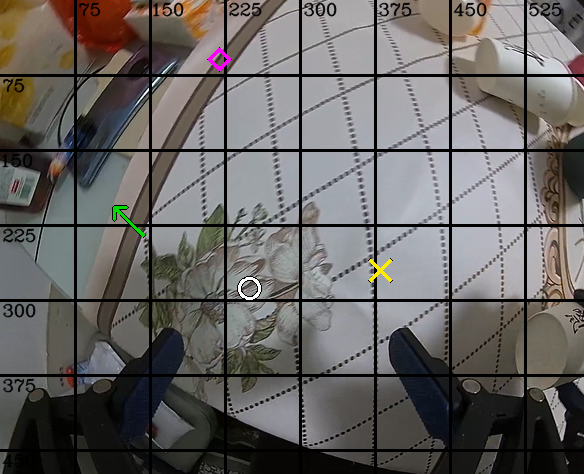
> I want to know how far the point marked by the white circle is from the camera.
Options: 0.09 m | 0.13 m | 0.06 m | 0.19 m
0.19 m
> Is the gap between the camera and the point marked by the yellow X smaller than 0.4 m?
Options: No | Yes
Yes
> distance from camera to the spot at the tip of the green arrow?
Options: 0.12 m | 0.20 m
0.20 m
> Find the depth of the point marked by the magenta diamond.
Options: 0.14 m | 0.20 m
0.20 m
